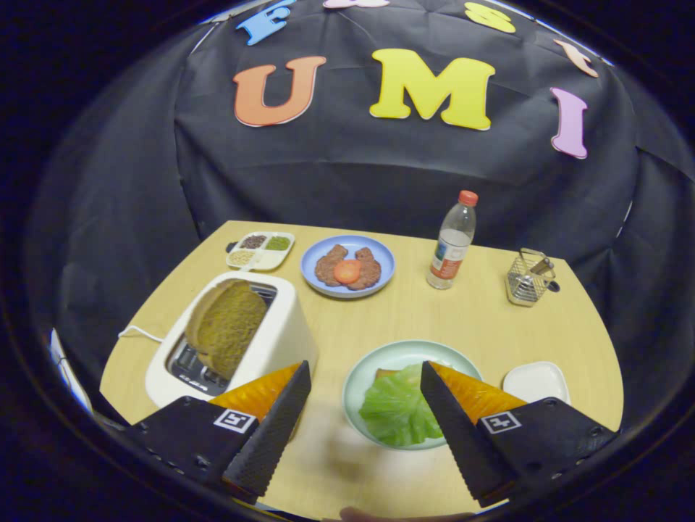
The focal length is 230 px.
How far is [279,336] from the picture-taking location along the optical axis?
20.0 centimetres

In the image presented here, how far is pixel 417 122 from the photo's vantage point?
0.536 metres

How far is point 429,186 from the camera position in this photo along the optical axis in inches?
25.61

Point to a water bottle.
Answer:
[454,243]

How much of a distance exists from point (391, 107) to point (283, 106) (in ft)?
1.074

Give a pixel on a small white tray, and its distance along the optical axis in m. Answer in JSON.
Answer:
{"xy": [536, 379], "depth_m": 0.244}

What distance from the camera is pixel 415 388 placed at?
0.261m

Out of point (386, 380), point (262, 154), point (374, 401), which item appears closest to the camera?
point (374, 401)

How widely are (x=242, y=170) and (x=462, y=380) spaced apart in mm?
852

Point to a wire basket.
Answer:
(530, 278)

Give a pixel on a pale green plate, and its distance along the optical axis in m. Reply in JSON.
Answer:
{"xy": [401, 351], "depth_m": 0.330}

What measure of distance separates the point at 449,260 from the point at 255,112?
0.757 meters

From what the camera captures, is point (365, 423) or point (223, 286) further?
point (365, 423)

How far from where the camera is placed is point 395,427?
8.48 inches

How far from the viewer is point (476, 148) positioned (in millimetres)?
535

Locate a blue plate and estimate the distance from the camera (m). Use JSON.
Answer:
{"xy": [379, 284], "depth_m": 0.446}

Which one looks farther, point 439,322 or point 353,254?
point 353,254

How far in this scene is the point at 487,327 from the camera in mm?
373

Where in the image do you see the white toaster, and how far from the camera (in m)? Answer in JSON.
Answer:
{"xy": [279, 337], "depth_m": 0.199}

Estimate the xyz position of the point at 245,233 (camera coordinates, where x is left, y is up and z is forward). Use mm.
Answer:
(316, 95, 664)

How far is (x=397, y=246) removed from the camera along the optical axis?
61.0 cm

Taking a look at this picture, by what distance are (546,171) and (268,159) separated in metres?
0.916

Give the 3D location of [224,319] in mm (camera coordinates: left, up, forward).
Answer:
(106, -56, 174)
